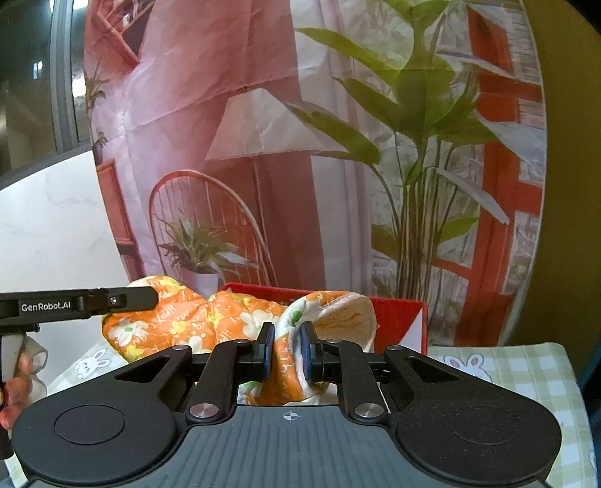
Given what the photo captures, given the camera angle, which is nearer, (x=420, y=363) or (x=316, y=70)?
(x=420, y=363)

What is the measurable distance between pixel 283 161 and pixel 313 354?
16.35 inches

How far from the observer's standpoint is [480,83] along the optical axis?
0.26 metres

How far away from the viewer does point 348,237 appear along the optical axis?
493mm

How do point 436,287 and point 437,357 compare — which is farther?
point 436,287

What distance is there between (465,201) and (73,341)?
1.46 m

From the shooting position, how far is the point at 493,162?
1.022 ft

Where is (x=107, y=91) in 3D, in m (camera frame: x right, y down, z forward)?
(-0.557, -0.533, 0.615)

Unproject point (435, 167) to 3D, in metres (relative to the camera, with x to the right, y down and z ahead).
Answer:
(0.222, -0.144, 0.364)

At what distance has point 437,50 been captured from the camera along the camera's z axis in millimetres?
270

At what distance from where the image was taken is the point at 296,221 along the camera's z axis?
1.673 ft

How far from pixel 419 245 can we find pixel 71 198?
1.21 meters

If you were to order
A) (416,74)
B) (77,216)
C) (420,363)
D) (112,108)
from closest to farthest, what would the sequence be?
(420,363)
(416,74)
(112,108)
(77,216)

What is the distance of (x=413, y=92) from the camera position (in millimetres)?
324

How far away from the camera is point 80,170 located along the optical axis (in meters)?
0.87

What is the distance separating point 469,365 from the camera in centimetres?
35.4

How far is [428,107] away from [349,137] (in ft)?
0.44
